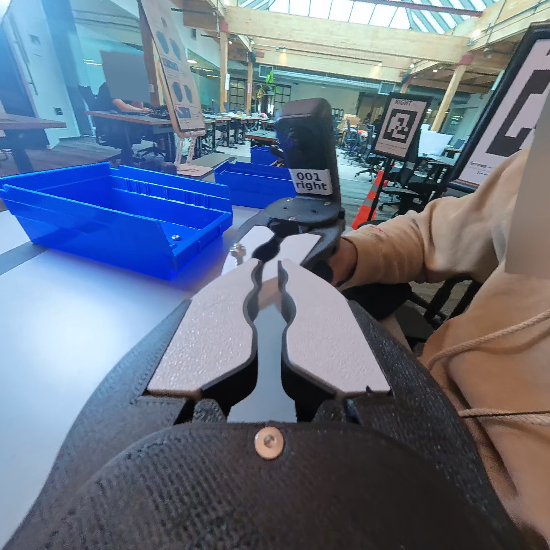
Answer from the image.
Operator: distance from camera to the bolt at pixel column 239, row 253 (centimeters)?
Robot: 18.1 cm
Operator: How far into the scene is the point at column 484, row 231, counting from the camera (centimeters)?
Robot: 31.2 cm
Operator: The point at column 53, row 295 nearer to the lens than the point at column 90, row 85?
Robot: yes
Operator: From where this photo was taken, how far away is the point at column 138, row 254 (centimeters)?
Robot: 34.1 cm
